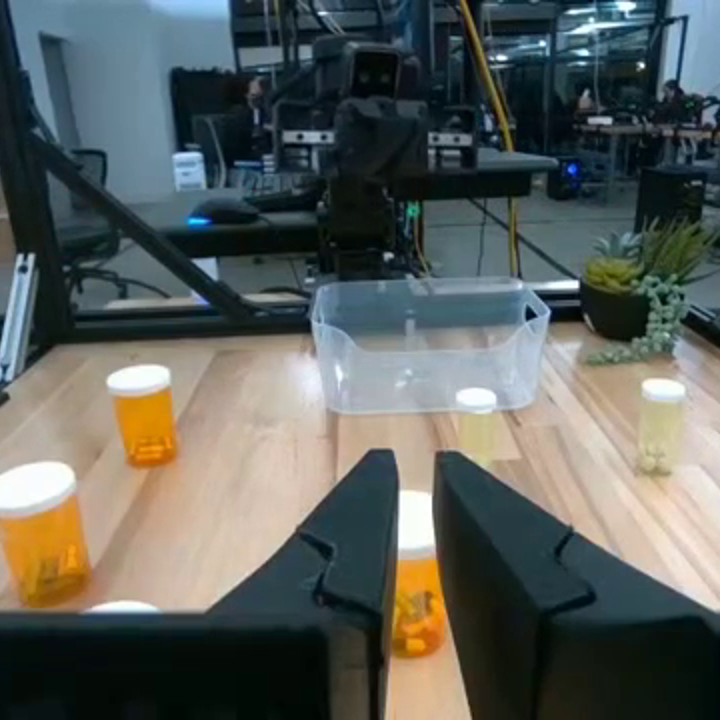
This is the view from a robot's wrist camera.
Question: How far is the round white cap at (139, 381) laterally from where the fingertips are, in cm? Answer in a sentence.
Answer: The lateral move that lines the hand up with the round white cap at (139, 381) is 17.0 centimeters left.

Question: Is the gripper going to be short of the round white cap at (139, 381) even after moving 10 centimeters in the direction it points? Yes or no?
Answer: Yes.

